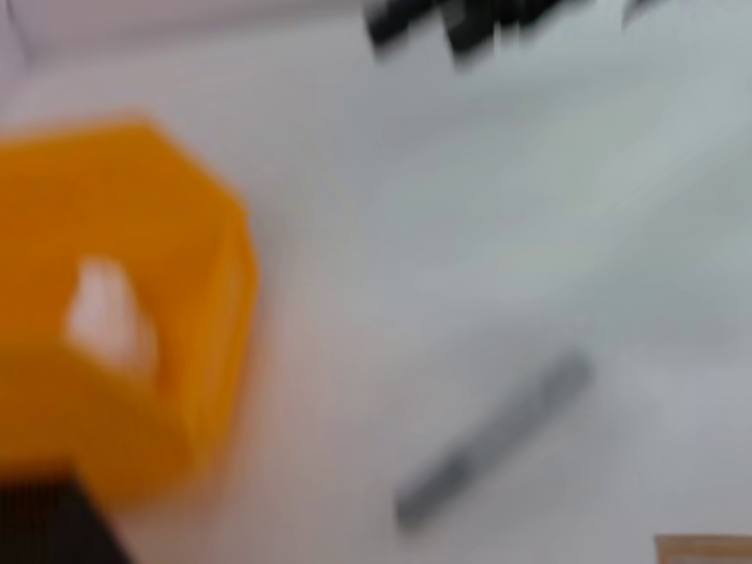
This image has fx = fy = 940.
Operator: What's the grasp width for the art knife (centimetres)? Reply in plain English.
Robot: Around 2.0cm, I'd say.
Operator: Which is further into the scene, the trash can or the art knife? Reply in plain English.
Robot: The trash can is deeper.
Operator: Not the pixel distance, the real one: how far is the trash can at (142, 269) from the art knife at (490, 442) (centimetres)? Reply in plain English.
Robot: Roughly 21.3cm.
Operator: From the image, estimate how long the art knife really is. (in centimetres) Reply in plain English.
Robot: 11.6cm or so.
